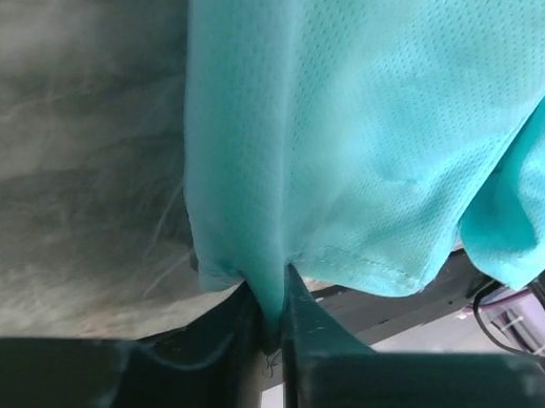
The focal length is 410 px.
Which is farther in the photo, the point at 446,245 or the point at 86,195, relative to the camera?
the point at 446,245

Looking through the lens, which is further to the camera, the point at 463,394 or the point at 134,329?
the point at 134,329

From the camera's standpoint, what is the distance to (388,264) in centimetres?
13.9

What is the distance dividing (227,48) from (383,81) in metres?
0.04

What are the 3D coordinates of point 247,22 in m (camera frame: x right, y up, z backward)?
(-0.004, 0.030, -0.069)

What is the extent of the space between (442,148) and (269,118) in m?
0.06

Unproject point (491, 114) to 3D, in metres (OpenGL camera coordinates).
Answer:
(0.057, 0.023, -0.105)

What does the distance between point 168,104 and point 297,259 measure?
70 mm

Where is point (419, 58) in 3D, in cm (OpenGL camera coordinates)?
(3.3, 3.3, -9.4)

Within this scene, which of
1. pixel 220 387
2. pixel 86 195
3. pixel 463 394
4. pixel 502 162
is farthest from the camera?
pixel 502 162

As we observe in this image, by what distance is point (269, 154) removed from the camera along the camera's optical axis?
3.43 inches

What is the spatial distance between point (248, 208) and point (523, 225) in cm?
9.4

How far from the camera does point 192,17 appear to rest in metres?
0.07

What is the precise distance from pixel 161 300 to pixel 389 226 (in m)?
0.08

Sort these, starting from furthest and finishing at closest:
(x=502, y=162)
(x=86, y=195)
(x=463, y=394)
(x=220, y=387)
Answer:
(x=502, y=162), (x=86, y=195), (x=220, y=387), (x=463, y=394)

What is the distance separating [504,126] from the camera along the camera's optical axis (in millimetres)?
109

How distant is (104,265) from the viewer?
4.16 inches

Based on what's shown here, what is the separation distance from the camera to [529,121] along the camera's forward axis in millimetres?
118

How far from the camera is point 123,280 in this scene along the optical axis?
0.11 meters

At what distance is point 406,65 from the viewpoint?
0.10 meters

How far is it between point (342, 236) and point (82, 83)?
88 millimetres

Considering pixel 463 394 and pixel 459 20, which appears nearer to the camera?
pixel 463 394

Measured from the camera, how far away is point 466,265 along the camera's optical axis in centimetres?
27.9
